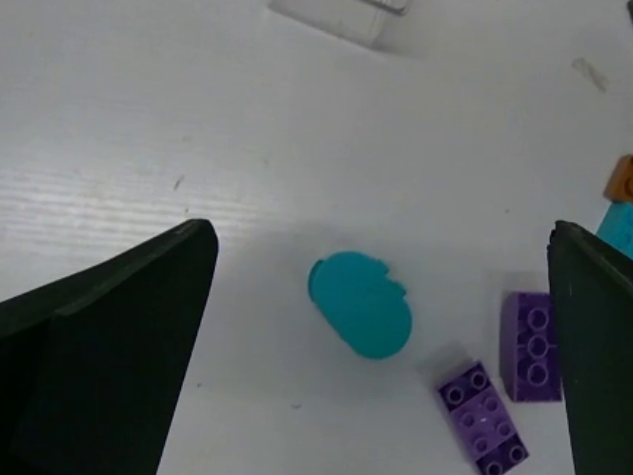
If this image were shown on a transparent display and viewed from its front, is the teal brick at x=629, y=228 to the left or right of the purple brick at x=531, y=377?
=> right
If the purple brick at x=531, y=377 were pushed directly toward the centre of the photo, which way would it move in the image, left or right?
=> left
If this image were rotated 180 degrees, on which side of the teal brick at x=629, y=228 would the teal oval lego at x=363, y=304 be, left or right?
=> right
